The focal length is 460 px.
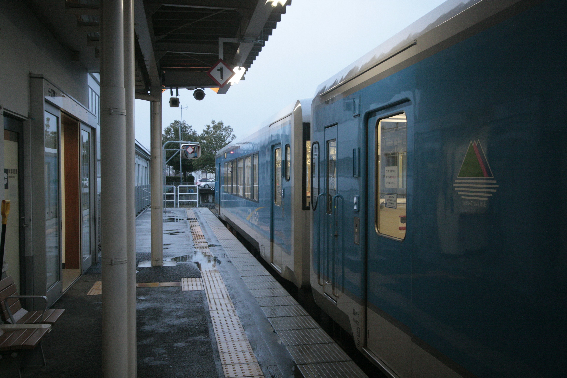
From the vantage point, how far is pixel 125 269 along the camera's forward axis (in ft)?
11.2

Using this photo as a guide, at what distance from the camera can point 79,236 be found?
26.6 ft

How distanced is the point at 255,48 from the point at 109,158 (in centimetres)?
526

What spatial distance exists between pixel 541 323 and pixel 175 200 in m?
26.0

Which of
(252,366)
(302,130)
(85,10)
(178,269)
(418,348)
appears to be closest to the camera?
(418,348)

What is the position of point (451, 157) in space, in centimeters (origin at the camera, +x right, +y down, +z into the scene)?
(100, -19, 275)

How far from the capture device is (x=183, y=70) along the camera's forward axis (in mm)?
9805

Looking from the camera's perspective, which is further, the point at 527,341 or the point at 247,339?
the point at 247,339

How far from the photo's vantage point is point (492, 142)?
2379 millimetres

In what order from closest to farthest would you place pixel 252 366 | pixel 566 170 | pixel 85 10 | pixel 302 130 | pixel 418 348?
pixel 566 170 < pixel 418 348 < pixel 252 366 < pixel 85 10 < pixel 302 130

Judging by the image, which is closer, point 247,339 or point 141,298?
point 247,339

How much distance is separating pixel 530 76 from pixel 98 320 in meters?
5.40

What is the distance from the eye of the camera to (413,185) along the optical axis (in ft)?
10.5

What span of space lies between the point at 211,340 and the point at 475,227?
3.45 metres

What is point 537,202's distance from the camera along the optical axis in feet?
6.85

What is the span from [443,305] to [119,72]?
2710 millimetres

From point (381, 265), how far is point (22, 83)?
15.3 ft

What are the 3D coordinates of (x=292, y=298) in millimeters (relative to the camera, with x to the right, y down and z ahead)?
(134, 1570, 6609)

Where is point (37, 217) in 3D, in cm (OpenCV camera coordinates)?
(-308, 36, 580)

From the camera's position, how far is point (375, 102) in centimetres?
380

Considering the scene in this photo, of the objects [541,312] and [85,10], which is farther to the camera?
[85,10]

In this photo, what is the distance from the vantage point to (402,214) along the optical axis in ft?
11.3

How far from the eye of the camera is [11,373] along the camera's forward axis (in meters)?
3.74
